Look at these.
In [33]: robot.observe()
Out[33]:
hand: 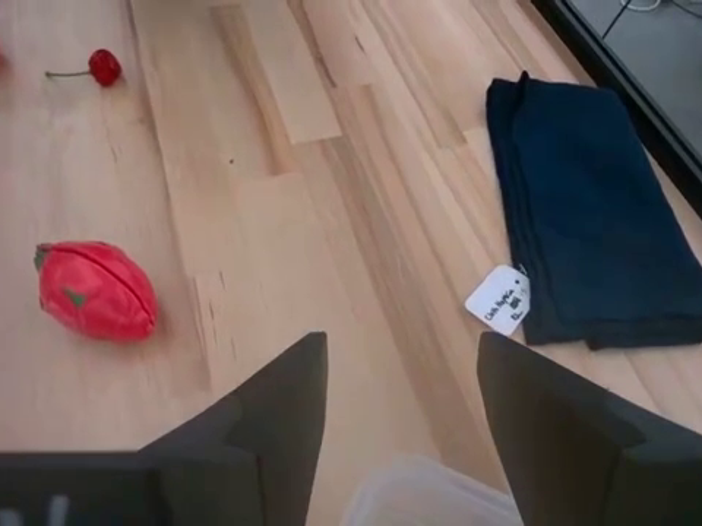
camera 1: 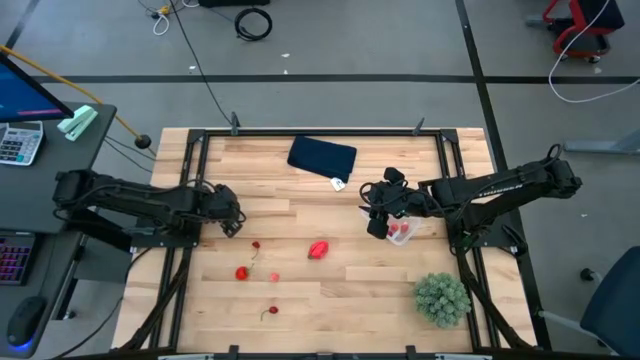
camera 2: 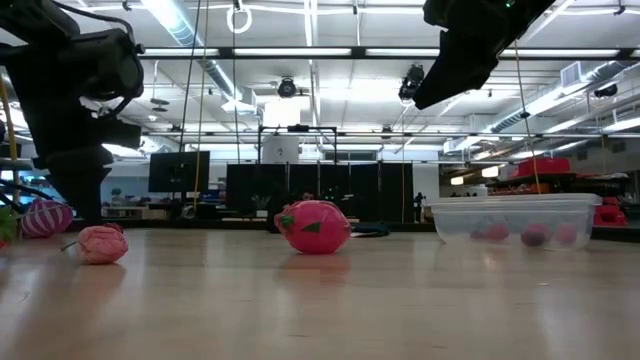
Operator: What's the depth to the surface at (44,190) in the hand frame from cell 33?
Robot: 12.7 in
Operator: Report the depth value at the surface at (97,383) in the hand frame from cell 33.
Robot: 10.4 in
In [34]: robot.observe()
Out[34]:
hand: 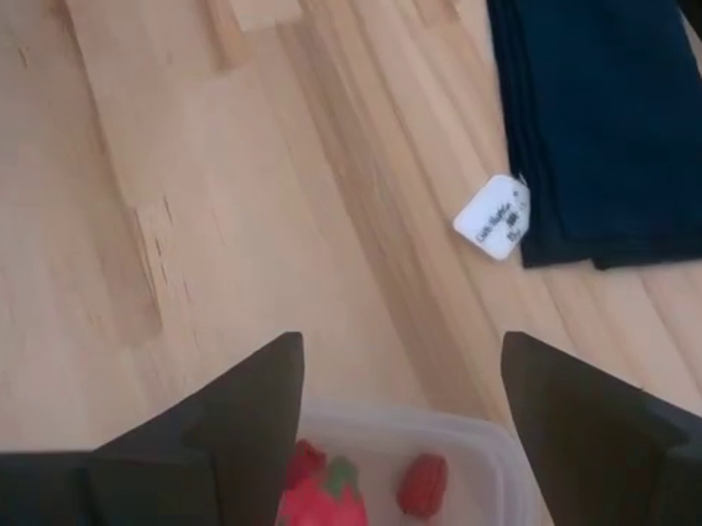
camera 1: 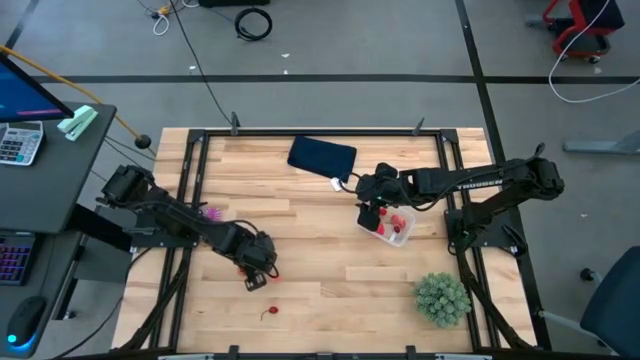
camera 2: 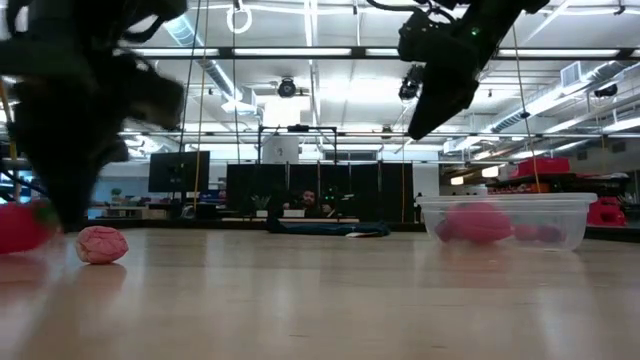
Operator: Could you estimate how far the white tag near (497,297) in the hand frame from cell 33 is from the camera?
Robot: 12.2 in
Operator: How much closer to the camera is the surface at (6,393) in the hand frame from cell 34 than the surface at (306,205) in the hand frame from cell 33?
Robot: 4.2 in
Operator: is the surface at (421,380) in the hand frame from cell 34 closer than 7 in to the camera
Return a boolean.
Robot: false
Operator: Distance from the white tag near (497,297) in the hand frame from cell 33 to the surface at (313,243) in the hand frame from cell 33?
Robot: 5.0 in
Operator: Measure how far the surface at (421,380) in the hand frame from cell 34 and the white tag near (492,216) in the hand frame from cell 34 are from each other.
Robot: 3.9 in
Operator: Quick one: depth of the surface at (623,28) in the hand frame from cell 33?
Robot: 76.4 in
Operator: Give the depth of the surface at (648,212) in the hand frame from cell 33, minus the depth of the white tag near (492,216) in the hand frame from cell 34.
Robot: 3.1 in
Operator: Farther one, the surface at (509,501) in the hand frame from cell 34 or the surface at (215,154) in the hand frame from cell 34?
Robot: the surface at (215,154) in the hand frame from cell 34
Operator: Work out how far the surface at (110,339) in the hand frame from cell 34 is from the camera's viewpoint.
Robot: 9.4 in
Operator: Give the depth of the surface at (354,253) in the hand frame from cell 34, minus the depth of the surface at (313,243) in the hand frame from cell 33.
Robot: -2.5 in
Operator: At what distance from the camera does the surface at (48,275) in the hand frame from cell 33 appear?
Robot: 9.8 in
